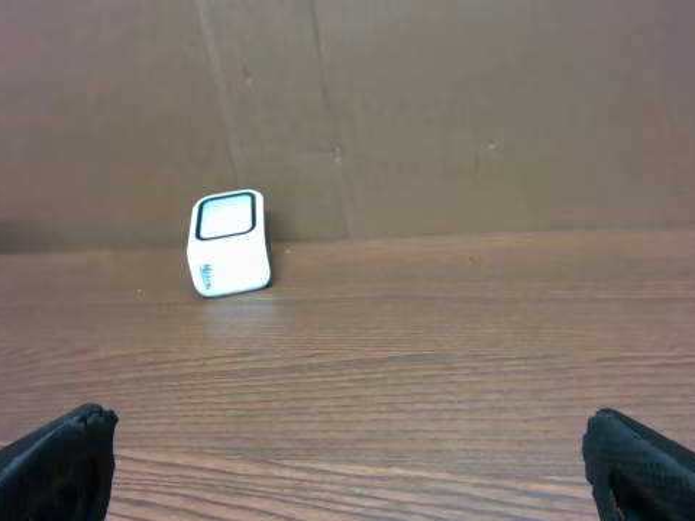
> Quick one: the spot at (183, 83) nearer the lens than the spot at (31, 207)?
yes
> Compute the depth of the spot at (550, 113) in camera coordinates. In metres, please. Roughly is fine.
approx. 0.53 m
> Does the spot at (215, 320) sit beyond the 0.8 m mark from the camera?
no
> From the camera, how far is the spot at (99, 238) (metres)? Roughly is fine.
approx. 0.77 m
